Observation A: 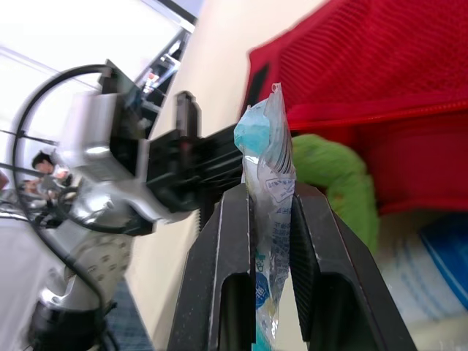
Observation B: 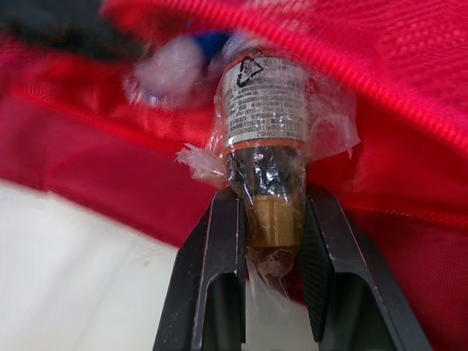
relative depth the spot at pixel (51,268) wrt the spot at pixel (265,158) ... 3.3 centimetres.
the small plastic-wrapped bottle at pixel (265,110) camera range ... 7.7 centimetres.
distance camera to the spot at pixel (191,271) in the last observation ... 6.0 centimetres.
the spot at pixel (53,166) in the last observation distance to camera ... 12.4 centimetres.
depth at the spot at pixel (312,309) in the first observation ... 6.4 centimetres.
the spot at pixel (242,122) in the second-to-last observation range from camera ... 8.2 centimetres.
